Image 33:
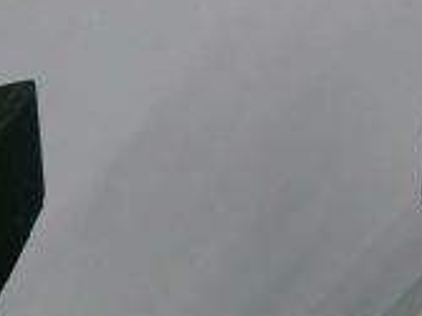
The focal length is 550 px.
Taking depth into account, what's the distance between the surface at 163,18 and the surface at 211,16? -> Around 2.3 cm.
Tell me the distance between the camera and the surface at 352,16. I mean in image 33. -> About 21.6 cm.
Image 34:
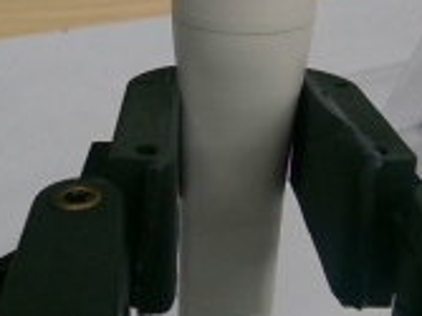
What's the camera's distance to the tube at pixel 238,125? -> 9.8 cm, roughly.
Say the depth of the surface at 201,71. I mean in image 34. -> Roughly 9.5 cm from the viewpoint.
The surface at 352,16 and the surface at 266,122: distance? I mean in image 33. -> ~5.5 cm
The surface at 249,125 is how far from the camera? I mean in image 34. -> Approximately 9.8 cm.
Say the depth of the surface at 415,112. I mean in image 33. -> Roughly 19.9 cm.
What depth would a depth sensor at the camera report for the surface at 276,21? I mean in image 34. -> About 8.9 cm.
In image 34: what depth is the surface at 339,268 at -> The camera is 8.9 cm from the surface at 339,268.
